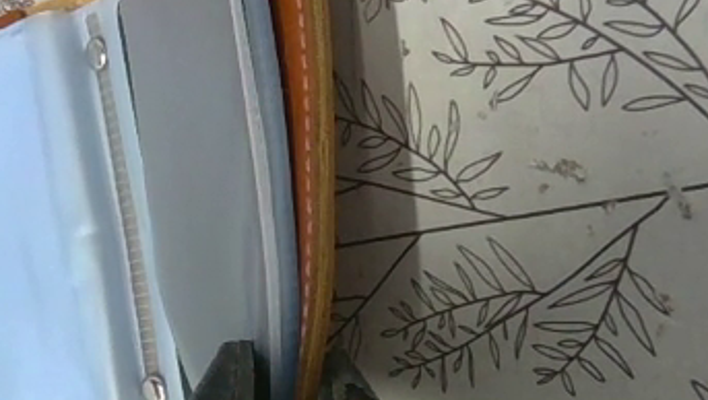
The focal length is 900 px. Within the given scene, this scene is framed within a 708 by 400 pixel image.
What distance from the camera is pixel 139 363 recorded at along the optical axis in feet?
0.600

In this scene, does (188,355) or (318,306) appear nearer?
(318,306)

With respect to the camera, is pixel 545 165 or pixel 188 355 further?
pixel 188 355

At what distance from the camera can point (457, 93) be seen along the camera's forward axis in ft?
0.444

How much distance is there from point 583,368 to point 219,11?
0.250 feet

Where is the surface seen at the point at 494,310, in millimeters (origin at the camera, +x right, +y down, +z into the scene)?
(21, 17, 134)

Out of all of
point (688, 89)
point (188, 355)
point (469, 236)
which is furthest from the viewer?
point (188, 355)

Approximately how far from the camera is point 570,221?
125mm

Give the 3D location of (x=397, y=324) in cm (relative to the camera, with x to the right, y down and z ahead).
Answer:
(0.7, 2.1, 14.7)

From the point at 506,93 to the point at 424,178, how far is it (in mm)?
19

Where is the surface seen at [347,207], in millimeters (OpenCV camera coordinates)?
(-1, 1, 152)

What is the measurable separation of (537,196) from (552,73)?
17mm

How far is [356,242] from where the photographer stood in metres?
0.151

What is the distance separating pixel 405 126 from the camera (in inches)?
5.61

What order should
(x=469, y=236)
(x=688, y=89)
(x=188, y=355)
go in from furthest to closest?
(x=188, y=355)
(x=469, y=236)
(x=688, y=89)

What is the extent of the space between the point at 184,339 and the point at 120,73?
0.056 m

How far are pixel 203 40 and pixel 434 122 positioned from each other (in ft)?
0.133

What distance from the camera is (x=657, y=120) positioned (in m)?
0.116

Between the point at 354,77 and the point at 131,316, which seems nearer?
the point at 354,77

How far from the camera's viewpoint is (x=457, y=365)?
0.139m

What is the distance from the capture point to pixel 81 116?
0.185 metres

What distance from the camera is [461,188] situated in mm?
136
